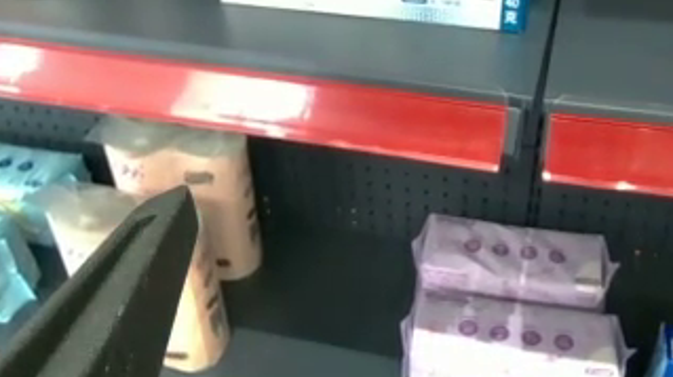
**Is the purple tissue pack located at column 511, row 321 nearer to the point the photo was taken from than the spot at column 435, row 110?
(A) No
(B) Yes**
A

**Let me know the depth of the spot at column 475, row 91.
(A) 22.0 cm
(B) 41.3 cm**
B

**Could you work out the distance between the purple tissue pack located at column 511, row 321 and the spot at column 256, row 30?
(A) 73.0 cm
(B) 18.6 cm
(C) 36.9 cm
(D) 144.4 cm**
C

